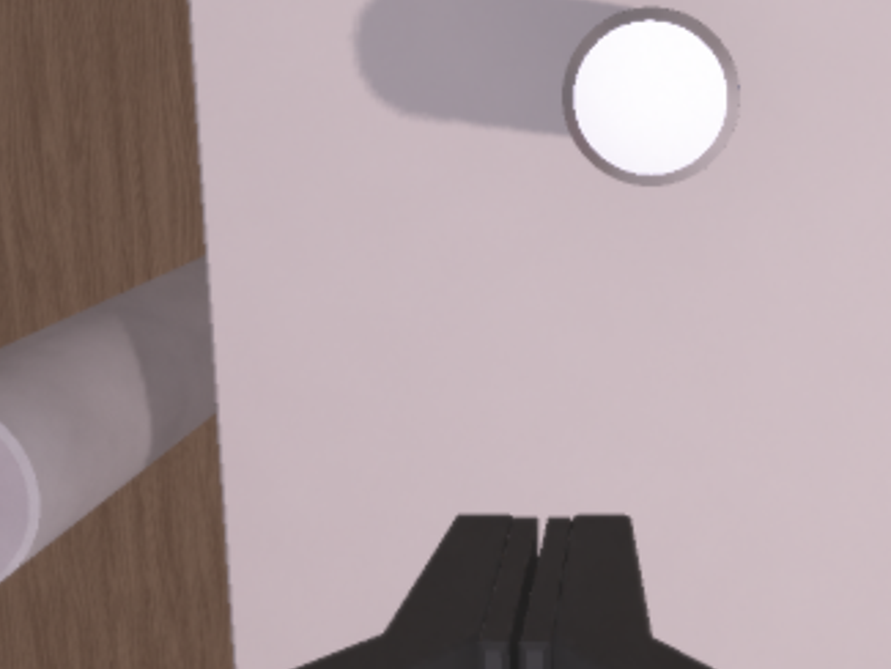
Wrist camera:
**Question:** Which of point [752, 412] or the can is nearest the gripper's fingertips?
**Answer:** can

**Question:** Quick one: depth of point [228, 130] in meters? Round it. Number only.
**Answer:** 0.52

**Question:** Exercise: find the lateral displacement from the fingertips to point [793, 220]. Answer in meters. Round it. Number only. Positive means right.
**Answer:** +0.06

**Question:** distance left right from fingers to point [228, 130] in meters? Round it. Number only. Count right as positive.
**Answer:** -0.17

